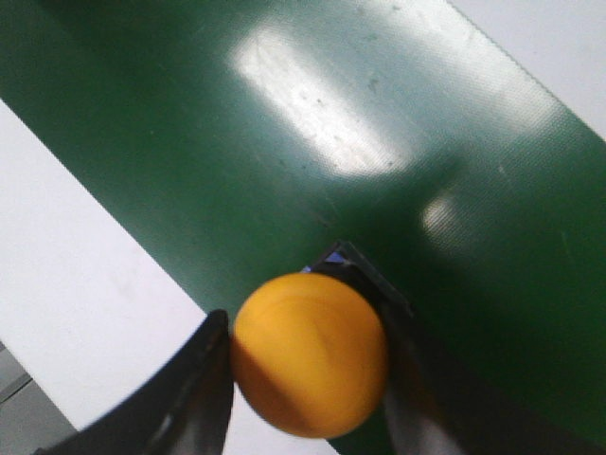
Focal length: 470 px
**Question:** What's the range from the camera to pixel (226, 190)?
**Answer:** approximately 18.6 centimetres

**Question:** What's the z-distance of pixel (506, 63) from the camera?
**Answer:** approximately 16.3 centimetres

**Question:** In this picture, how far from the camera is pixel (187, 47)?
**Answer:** approximately 18.6 centimetres

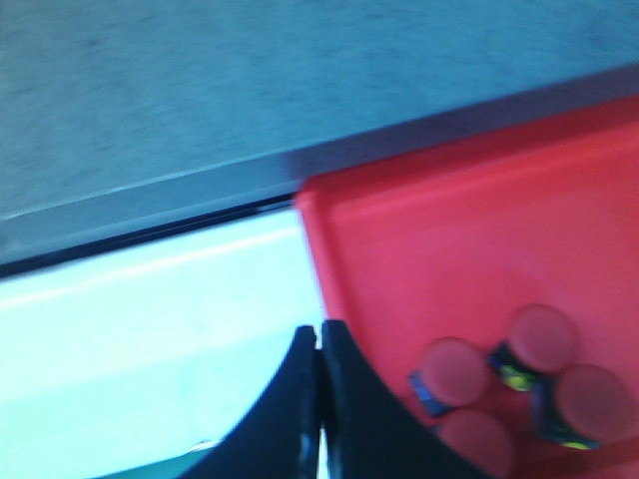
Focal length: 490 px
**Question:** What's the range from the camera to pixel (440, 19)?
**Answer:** approximately 36.1 centimetres

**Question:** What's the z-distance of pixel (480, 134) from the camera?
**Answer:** approximately 37.7 centimetres

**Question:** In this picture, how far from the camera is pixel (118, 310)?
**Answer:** approximately 39.5 centimetres

